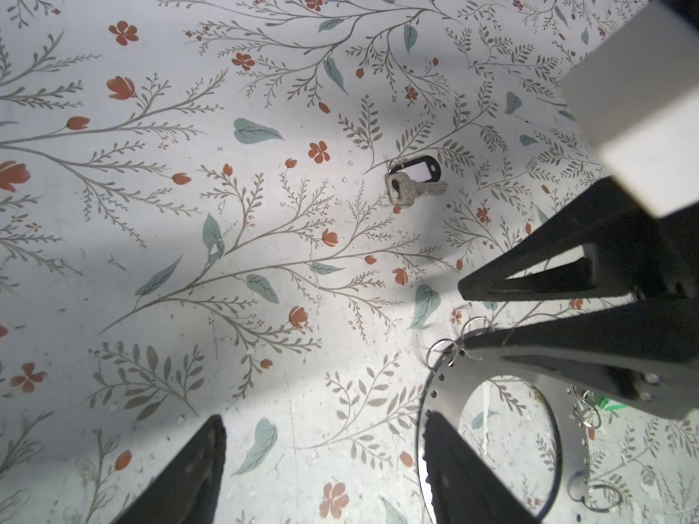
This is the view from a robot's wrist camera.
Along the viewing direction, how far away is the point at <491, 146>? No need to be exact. The estimated depth of the point at <491, 146> from the camera is 28 cm.
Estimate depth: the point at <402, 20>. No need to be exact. The range from the camera to the point at <402, 20> is 28 cm.
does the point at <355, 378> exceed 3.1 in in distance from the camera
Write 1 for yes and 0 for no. 1
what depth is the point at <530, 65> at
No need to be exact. The depth of the point at <530, 65> is 33 cm.
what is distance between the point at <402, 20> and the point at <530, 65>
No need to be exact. distance from the point at <402, 20> to the point at <530, 65> is roughly 16 cm
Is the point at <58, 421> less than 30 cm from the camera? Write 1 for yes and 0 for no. 1
